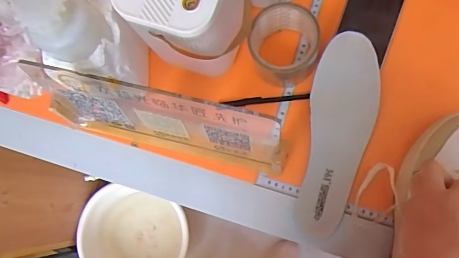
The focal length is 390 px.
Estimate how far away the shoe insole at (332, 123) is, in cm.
50.2
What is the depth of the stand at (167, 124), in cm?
47.0
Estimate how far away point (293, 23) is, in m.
0.477
